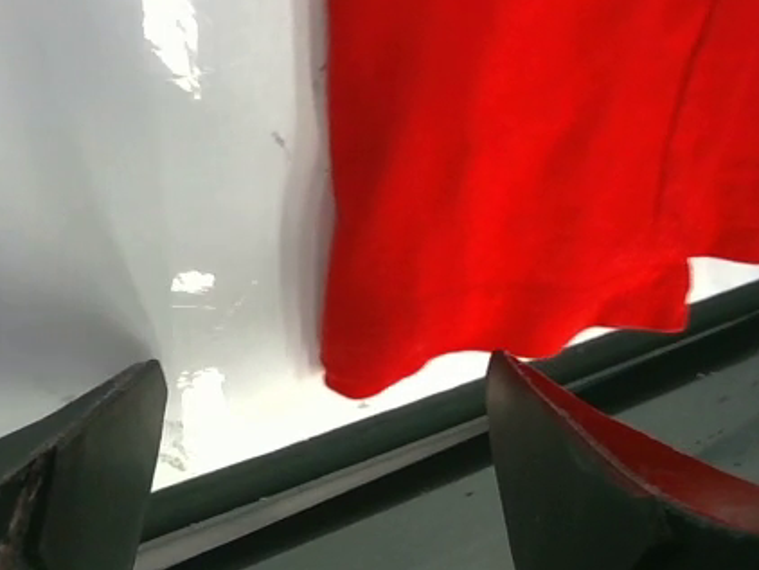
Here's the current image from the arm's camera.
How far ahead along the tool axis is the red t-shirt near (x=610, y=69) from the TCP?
0.07 m.
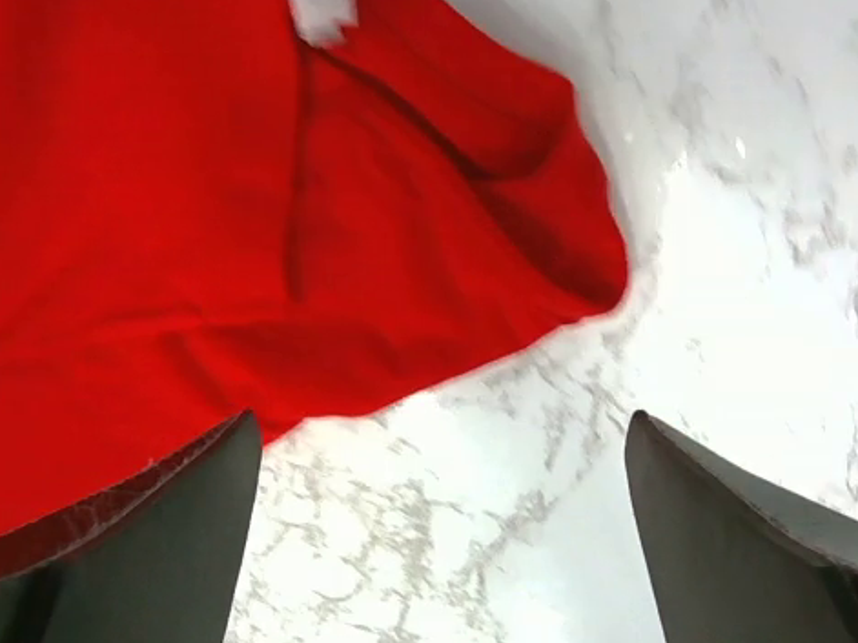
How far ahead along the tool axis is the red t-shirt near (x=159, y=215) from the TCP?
0.11 m.
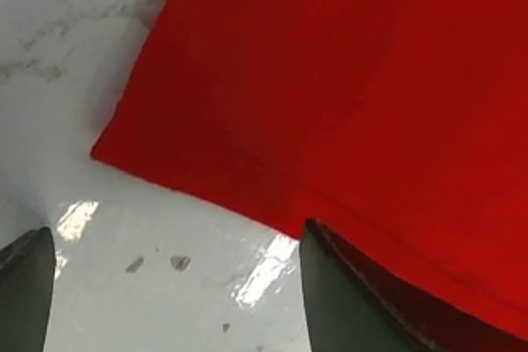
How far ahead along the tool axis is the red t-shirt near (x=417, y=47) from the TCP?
0.04 m.
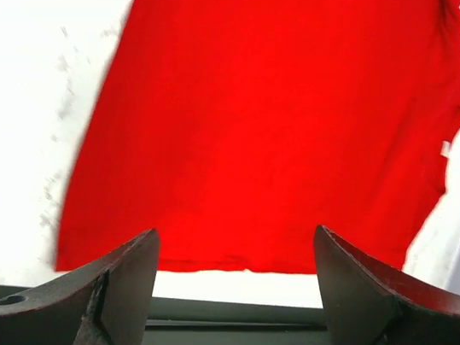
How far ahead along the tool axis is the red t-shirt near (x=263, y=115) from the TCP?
0.21 m.
